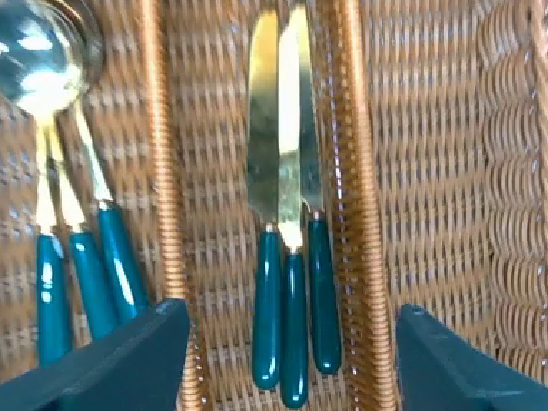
please estimate depth for the point at (73,7) 25.6 centimeters
How long would a straight line from the point at (448,295) to the point at (183,39) be? 19.4 centimeters
What's the distance to the point at (454,131) from the camera position? 30.8 centimeters
